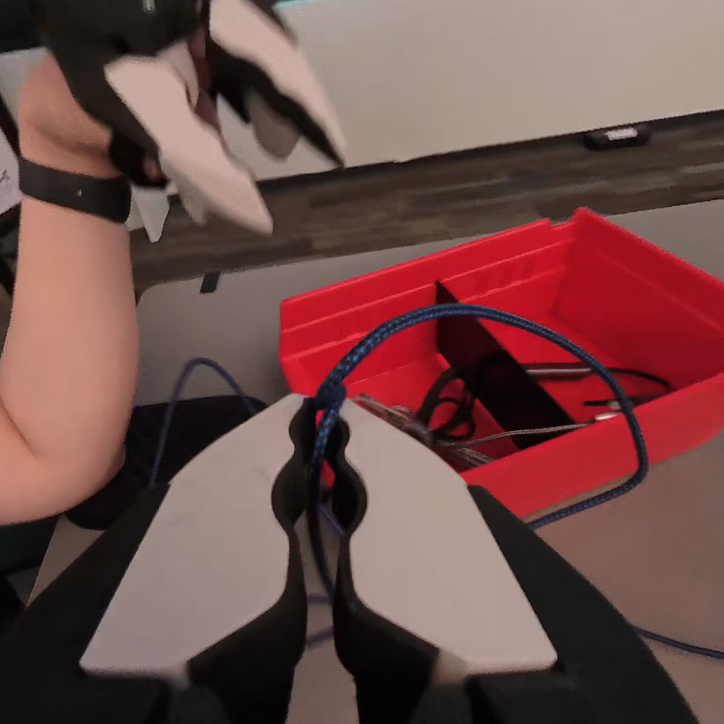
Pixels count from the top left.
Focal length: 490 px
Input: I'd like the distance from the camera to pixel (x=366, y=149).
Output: 276.2 centimeters
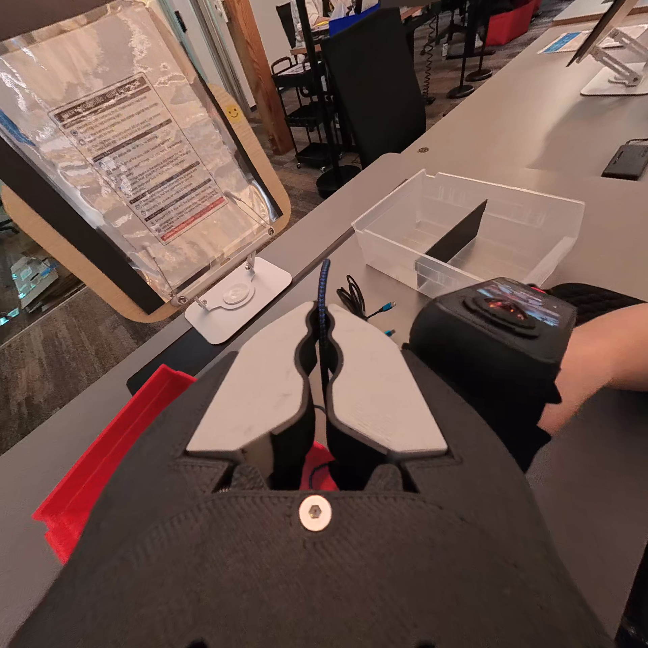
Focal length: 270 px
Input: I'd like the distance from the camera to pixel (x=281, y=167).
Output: 273.7 centimeters
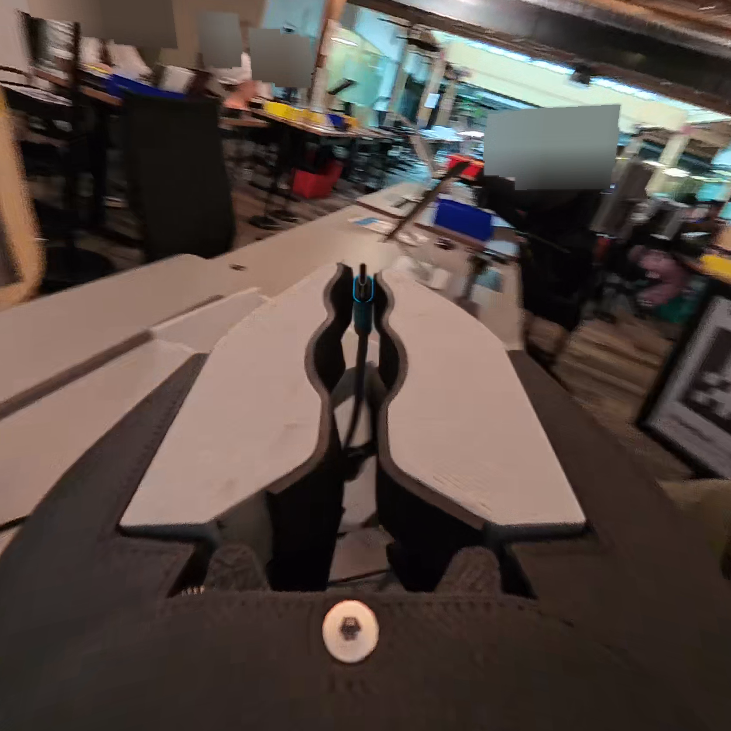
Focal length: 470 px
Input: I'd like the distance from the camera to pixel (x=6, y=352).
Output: 57.2 centimeters
